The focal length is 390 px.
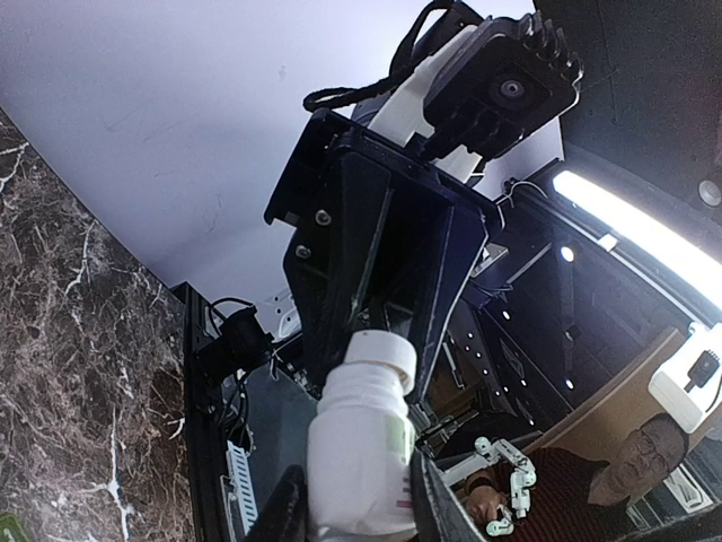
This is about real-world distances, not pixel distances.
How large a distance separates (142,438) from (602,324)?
14.303 feet

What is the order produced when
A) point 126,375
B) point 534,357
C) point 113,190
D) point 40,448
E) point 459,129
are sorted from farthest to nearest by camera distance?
1. point 534,357
2. point 113,190
3. point 126,375
4. point 40,448
5. point 459,129

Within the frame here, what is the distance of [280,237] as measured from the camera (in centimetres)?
76.5

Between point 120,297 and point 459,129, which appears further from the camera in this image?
point 120,297

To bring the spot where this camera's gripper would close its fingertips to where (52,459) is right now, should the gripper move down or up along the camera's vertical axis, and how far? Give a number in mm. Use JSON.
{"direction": "down", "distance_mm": 111}

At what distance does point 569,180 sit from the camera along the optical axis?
2.360 feet

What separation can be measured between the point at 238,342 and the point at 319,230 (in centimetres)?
44.0

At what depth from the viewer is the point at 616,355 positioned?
11.066ft

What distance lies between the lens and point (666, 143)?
6.188 ft

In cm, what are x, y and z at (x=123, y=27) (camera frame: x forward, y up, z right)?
(45.7, 39.1, -36.3)

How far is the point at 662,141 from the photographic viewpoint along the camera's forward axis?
190.6 cm

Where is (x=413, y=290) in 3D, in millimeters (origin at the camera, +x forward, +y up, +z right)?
(165, -8, 27)

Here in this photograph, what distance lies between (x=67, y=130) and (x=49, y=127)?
1.41 inches

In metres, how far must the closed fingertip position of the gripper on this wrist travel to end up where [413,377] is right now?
0.035

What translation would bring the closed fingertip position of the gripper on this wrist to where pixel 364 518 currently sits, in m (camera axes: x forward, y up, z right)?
(-0.021, 0.001, 0.000)

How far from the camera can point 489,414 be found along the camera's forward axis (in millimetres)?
2766

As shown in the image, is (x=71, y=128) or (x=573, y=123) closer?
(x=71, y=128)

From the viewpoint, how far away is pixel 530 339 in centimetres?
483.6

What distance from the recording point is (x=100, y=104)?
19.98 inches

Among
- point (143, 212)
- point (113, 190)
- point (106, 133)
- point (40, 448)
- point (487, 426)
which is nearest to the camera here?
point (40, 448)

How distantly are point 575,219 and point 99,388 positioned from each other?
0.849 meters

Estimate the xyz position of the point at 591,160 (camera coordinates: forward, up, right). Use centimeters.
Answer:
(241.9, 83.2, 178.8)

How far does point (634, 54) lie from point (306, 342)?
291.5cm

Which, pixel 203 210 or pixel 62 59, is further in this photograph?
pixel 203 210

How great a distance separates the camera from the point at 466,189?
17.3cm

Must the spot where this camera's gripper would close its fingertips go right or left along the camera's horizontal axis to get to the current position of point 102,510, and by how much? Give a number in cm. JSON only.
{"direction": "left", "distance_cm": 23.2}

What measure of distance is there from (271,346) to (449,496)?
1.733 ft
